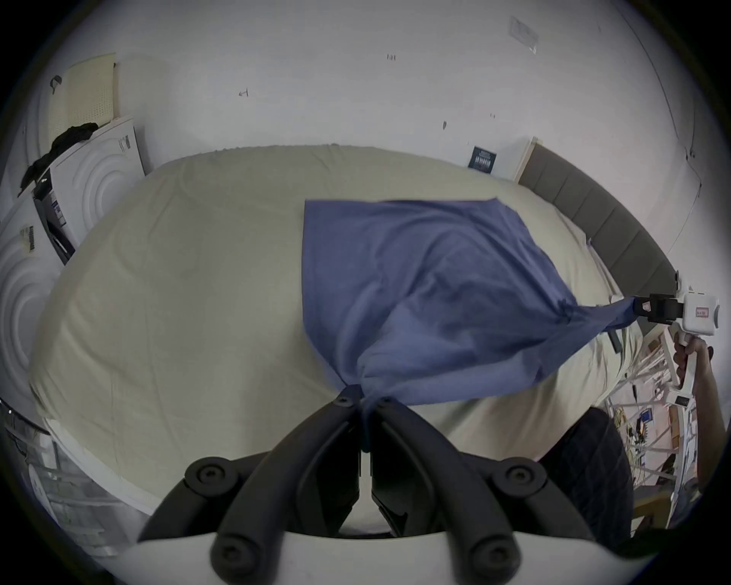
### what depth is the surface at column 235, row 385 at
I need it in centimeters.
19.6 cm.

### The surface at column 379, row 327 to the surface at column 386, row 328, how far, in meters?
0.010 m.

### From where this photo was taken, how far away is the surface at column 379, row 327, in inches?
10.5 in.

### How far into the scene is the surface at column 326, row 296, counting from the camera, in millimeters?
286 mm.

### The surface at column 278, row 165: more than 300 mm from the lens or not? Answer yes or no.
Yes.

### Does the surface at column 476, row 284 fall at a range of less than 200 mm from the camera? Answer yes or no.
No.

